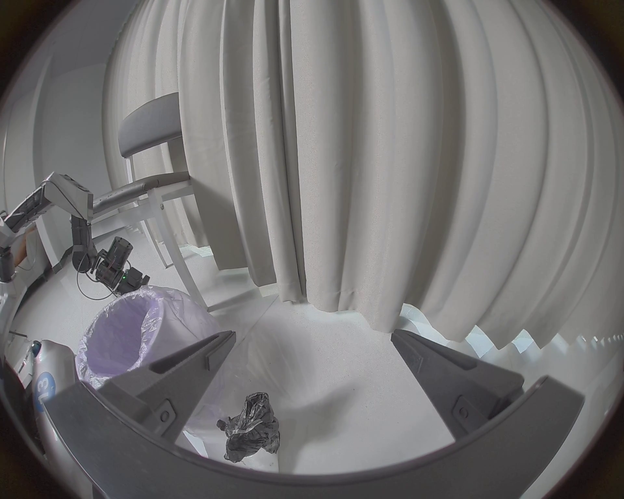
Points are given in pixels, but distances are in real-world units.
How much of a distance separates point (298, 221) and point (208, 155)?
0.391m

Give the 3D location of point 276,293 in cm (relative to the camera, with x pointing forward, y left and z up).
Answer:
(59.3, 12.7, -15.9)

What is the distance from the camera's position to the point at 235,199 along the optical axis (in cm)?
42.4

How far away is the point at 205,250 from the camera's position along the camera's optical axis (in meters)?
0.866

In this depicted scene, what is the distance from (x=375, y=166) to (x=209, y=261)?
859 mm

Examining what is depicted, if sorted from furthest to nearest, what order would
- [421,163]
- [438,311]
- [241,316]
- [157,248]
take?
[157,248], [241,316], [438,311], [421,163]

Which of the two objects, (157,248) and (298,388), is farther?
(157,248)

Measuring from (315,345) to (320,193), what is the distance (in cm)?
37.8

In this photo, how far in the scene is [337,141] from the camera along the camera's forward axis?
0.253 metres

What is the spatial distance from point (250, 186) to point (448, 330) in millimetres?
645

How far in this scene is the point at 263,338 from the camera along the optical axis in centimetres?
43.6

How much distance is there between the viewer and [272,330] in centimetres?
45.9

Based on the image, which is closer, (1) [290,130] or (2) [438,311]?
(1) [290,130]

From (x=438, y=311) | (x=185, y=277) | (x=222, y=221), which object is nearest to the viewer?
(x=438, y=311)

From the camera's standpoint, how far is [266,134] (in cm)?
27.2

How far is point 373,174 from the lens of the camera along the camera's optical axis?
28.2 centimetres

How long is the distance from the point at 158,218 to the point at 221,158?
0.891 feet

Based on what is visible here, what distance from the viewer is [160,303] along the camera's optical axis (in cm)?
22.5

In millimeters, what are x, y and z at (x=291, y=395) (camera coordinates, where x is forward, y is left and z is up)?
(300, 44, -324)

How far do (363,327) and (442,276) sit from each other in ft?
0.839

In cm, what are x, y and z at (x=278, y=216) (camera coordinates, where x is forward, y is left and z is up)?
(36.2, 7.2, 7.4)

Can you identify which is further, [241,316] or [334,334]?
[241,316]

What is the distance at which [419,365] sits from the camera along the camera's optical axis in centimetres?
6.2
